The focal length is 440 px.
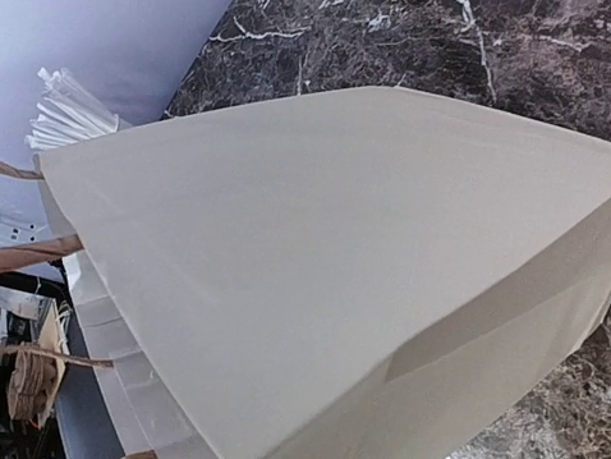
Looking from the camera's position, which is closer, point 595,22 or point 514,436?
point 514,436

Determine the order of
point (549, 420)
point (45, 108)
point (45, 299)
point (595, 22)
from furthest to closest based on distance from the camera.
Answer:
point (45, 299), point (45, 108), point (595, 22), point (549, 420)

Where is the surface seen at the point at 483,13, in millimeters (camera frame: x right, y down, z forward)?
(171, -205, 360)

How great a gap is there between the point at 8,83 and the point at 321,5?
21.99 inches

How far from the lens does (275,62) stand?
0.570m

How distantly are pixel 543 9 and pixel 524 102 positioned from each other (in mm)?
98

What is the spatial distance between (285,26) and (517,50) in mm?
355

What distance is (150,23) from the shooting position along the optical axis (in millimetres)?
715

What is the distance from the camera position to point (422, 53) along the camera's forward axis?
0.401 m

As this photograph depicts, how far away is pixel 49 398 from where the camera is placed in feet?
2.763

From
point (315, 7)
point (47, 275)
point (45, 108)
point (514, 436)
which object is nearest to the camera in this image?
point (514, 436)

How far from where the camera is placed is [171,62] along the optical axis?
30.62 inches

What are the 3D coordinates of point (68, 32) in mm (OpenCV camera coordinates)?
(-420, -345, 642)

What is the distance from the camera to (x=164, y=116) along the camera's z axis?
2.565 feet

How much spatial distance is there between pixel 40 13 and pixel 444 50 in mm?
661

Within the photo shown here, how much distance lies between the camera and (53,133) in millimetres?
627

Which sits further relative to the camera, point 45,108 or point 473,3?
point 45,108

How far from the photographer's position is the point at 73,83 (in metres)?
0.570

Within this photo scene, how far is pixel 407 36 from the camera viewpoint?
0.419 m

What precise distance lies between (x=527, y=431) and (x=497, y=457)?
0.766 ft

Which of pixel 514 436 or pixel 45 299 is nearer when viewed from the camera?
pixel 514 436

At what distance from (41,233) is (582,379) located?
2.196 feet

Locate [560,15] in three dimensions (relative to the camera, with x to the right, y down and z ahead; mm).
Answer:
(222, -184, 304)
